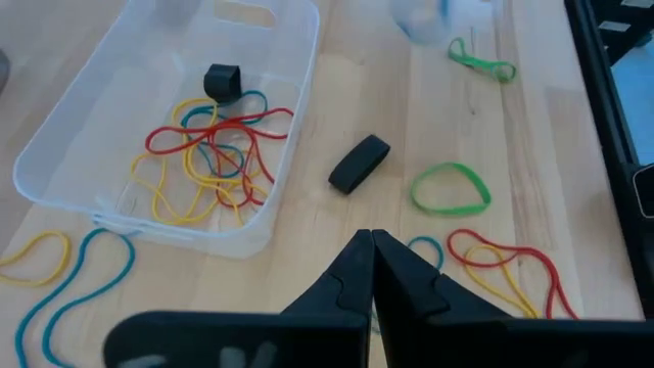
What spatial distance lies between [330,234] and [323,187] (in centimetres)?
4.1

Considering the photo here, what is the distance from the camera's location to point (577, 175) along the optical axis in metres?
0.294

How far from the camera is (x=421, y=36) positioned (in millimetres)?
363

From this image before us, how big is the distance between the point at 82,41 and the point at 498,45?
0.437 m

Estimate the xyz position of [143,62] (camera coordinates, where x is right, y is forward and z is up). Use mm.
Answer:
(-183, 321, 122)

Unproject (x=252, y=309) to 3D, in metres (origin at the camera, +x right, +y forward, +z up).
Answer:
(-0.053, 0.228, -0.084)

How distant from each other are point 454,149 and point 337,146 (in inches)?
4.15

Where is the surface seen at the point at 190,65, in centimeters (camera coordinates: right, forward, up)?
(-13.7, 32.2, 11.9)

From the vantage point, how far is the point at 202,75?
1.040 ft

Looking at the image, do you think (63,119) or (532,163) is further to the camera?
(532,163)

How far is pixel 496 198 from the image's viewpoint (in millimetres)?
278

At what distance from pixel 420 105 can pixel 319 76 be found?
0.338 feet

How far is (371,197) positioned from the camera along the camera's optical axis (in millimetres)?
272

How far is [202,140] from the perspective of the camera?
11.08 inches

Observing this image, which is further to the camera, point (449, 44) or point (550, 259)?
point (449, 44)

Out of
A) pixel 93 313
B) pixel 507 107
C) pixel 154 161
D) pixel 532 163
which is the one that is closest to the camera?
pixel 93 313

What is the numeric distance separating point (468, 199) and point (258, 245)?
17.5 centimetres

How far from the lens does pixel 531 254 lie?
258 mm

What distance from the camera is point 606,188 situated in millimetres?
290

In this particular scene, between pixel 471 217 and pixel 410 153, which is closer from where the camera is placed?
pixel 471 217

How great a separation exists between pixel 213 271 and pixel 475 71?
31.7 cm

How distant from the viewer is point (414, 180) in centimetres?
28.1

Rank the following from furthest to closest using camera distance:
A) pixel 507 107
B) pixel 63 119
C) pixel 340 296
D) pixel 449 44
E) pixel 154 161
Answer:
1. pixel 449 44
2. pixel 507 107
3. pixel 154 161
4. pixel 63 119
5. pixel 340 296
